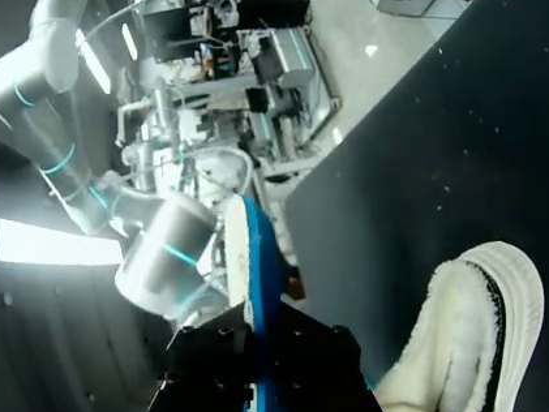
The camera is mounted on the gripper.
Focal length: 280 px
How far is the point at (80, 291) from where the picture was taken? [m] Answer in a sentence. The camera is separated from the point at (80, 291) by 2.952 meters.
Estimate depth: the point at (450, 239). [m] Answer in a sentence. In camera coordinates, the point at (450, 239) has a depth of 0.185 meters.
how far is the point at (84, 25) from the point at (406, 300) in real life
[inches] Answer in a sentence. The Euclidean distance from the point at (406, 300) to the point at (84, 25) measures 215.2 inches.
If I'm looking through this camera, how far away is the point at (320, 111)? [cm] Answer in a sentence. From the lens, the point at (320, 111) is about 181.0 centimeters away.
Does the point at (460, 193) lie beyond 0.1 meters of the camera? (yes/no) Yes.
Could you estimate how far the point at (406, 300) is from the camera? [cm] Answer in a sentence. The point at (406, 300) has a depth from the camera of 25.8 centimeters.
